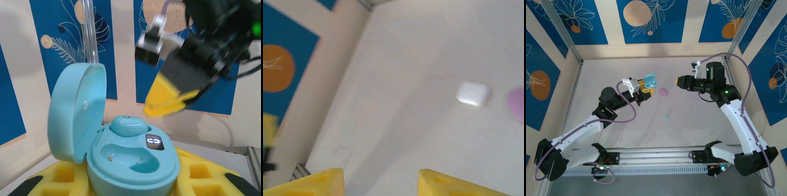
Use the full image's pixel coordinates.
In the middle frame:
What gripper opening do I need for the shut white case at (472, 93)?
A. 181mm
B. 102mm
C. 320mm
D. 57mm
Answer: D.
